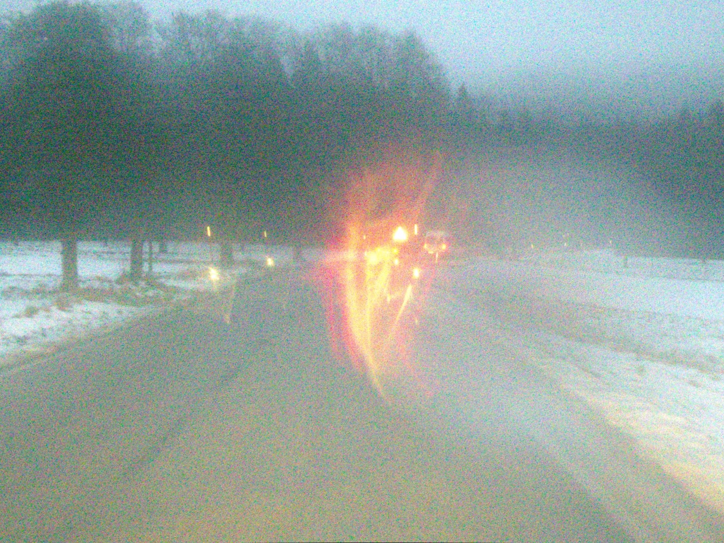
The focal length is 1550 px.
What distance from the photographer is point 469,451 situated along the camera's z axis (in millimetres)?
11642

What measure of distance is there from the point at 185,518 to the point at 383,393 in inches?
295

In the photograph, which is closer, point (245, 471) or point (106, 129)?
point (245, 471)

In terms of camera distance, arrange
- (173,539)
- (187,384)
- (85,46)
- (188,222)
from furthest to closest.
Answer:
1. (188,222)
2. (85,46)
3. (187,384)
4. (173,539)

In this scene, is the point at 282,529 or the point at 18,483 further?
the point at 18,483

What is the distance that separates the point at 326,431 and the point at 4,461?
2.87 metres

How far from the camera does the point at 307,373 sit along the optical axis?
17882 mm

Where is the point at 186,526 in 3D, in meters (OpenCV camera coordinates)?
(-0.97, 1.39, 8.53)

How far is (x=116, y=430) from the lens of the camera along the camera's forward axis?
1324 centimetres

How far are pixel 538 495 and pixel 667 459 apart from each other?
1730mm

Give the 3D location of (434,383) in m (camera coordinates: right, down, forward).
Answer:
(0.83, 1.28, 17.85)

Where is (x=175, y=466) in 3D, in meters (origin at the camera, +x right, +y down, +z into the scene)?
(-1.31, 1.35, 10.86)

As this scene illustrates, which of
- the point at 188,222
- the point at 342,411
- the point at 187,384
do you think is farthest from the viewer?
the point at 188,222

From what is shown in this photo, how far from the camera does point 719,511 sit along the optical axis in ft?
29.7

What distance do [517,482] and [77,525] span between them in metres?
3.03

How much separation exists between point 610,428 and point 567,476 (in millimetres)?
2879

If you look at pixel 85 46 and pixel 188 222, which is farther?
pixel 188 222

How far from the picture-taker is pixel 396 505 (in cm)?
932

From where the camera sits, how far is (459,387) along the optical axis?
53.9 feet

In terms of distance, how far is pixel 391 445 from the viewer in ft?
39.6

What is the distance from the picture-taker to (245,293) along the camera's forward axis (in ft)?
172

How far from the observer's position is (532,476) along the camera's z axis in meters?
10.4

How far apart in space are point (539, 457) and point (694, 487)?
5.84 ft
